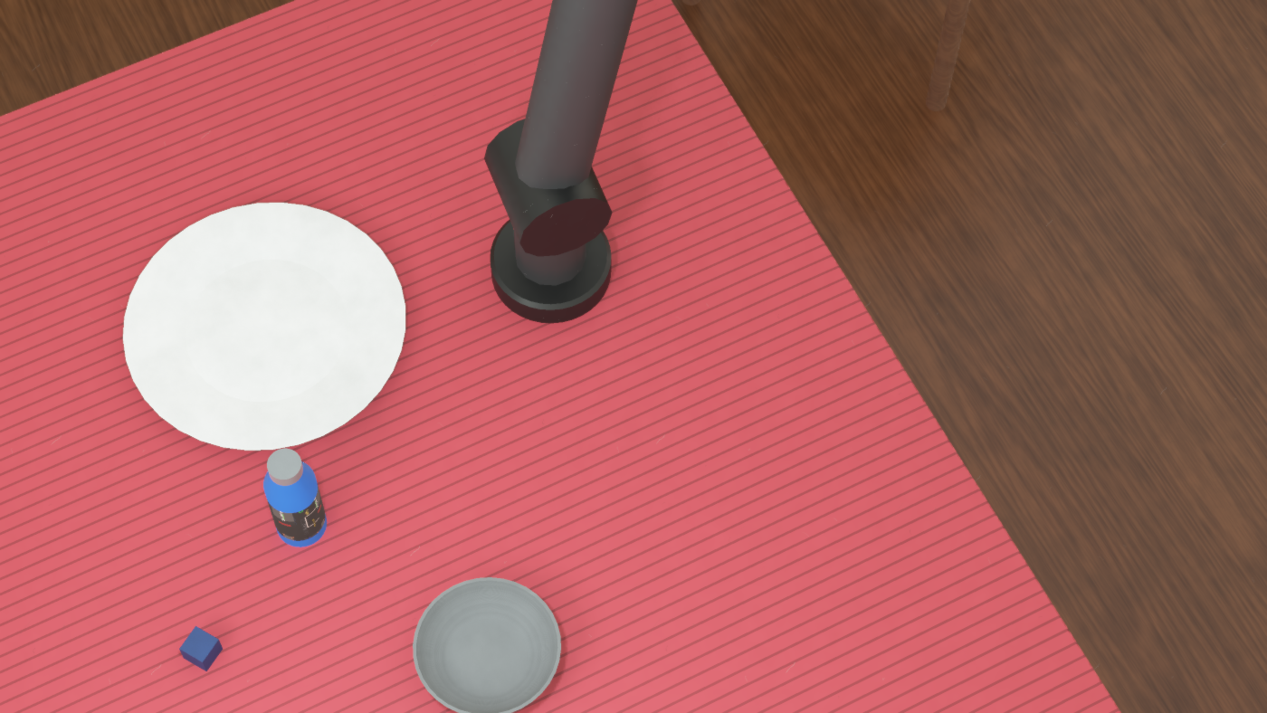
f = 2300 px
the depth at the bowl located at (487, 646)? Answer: Around 6.8 feet
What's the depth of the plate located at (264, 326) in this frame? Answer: Around 7.3 feet
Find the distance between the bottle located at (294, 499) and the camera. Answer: Around 6.6 feet
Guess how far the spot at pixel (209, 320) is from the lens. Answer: Around 7.3 feet
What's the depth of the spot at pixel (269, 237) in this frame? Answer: Around 7.4 feet
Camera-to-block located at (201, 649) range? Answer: Around 6.7 feet
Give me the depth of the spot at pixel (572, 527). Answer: Around 7.0 feet
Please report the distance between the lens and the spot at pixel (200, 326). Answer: Around 7.3 feet
